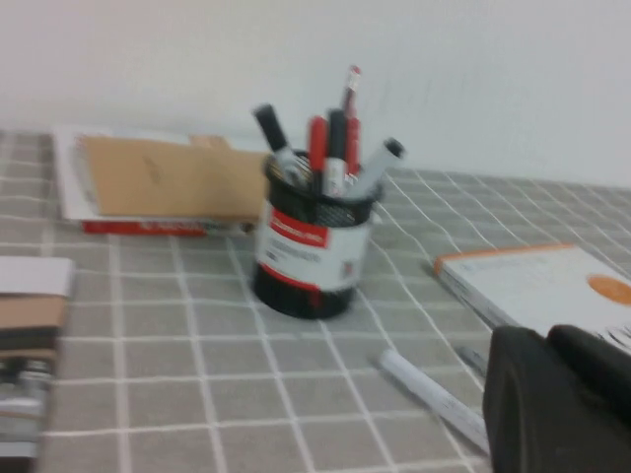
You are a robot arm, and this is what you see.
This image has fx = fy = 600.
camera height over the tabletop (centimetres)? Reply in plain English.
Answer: The camera is at 25.6 cm.
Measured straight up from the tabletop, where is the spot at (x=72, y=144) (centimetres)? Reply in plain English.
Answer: It's 2.1 cm up.
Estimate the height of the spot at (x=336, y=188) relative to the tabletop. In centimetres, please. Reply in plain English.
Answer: Its height is 9.5 cm.
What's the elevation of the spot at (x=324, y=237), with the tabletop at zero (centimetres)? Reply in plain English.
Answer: It's 6.9 cm up.
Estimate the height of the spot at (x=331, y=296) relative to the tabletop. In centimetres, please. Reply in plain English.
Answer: It's 2.0 cm up.
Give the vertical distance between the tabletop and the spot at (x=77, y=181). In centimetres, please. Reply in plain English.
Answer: It's 2.0 cm up.
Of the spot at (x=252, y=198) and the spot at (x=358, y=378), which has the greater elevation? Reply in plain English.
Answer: The spot at (x=252, y=198) is higher.
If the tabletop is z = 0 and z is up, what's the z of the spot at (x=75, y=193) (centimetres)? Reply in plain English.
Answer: It's 2.0 cm up.
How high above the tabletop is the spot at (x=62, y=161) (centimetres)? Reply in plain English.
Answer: It's 2.0 cm up.
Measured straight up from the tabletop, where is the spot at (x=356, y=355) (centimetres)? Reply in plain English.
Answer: Its height is 0.0 cm.
